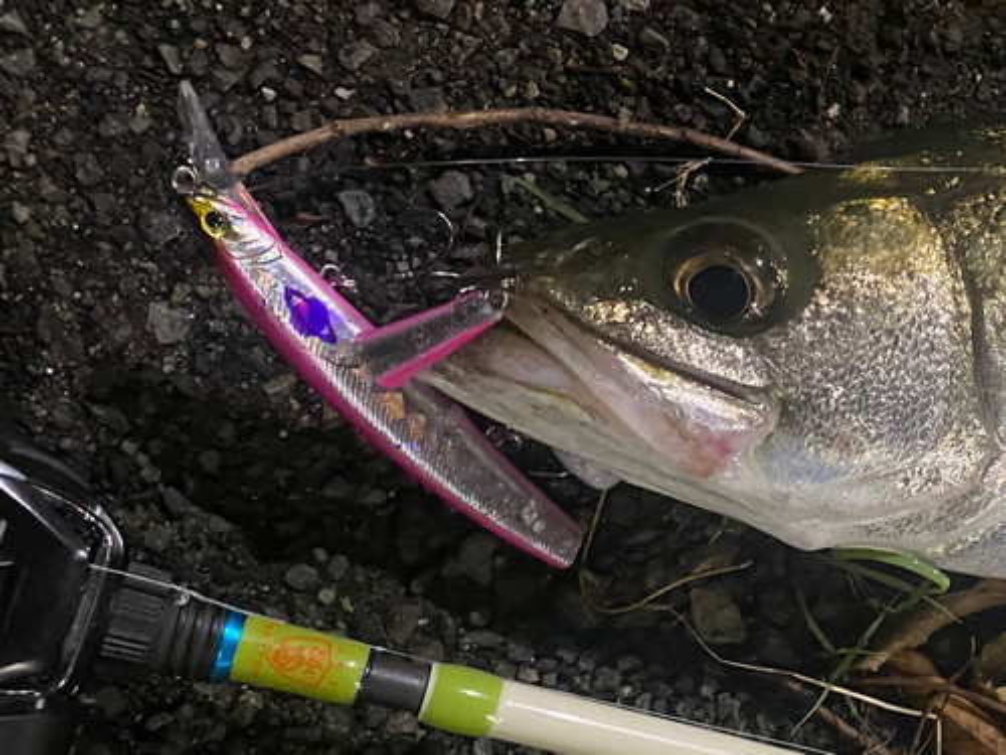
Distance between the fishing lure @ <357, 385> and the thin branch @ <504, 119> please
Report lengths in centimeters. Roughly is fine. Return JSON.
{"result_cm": 9}

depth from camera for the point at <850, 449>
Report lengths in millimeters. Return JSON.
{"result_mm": 314}

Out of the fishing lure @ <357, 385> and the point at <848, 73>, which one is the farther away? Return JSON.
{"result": "point at <848, 73>"}

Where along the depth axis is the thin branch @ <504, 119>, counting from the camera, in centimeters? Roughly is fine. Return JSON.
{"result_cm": 37}

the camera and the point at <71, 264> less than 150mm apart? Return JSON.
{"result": false}

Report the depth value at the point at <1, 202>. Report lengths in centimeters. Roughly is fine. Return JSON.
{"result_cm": 35}

